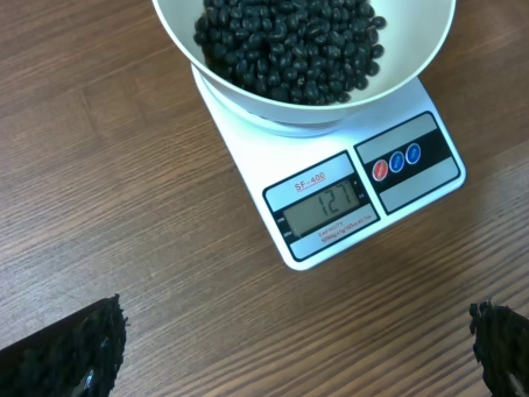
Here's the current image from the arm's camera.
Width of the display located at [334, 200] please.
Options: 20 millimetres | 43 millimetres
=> 20 millimetres
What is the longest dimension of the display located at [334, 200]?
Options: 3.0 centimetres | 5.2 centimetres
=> 5.2 centimetres
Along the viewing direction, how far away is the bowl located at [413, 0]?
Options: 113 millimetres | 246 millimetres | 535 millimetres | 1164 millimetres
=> 246 millimetres
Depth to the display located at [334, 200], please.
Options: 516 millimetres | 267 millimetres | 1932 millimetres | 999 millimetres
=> 267 millimetres
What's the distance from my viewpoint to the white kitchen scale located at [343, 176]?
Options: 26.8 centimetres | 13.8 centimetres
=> 26.8 centimetres
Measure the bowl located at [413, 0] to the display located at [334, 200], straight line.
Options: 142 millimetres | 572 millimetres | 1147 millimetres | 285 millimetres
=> 142 millimetres
